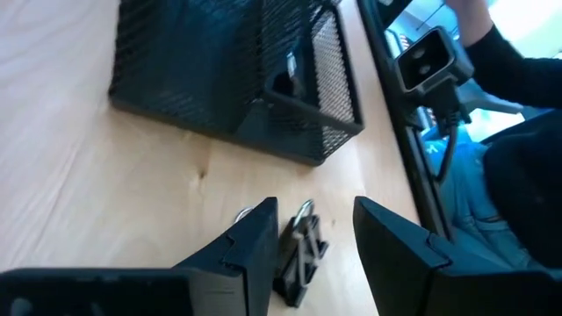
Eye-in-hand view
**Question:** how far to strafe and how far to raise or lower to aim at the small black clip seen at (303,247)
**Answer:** 2mm to the left and 20mm down.

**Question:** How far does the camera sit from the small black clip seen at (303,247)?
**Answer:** Approximately 121mm.

